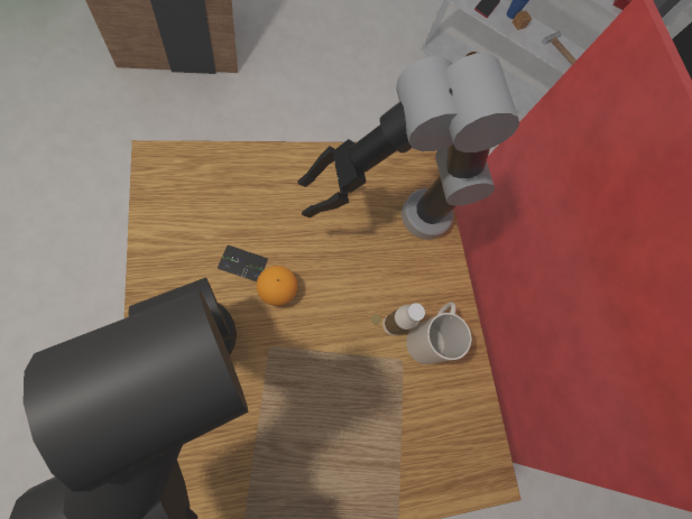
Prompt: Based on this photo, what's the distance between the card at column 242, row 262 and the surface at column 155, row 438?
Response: 552 millimetres

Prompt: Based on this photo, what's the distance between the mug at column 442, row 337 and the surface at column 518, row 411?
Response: 411 millimetres

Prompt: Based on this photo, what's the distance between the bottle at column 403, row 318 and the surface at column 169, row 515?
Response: 452 millimetres

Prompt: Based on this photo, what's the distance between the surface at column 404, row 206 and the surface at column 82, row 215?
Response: 1290 millimetres

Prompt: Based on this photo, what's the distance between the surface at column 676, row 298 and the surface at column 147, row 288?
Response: 903 millimetres

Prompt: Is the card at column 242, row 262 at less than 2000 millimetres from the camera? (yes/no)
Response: yes

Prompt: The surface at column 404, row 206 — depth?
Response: 871 millimetres

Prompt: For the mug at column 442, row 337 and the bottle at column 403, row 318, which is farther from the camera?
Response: the mug

